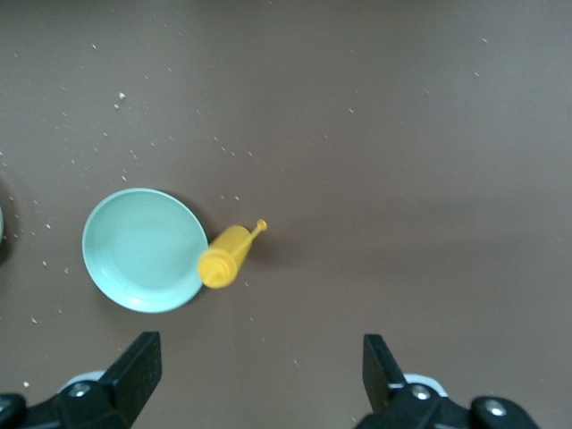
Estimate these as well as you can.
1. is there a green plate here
Yes.
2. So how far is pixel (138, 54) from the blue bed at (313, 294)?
Not in this picture.
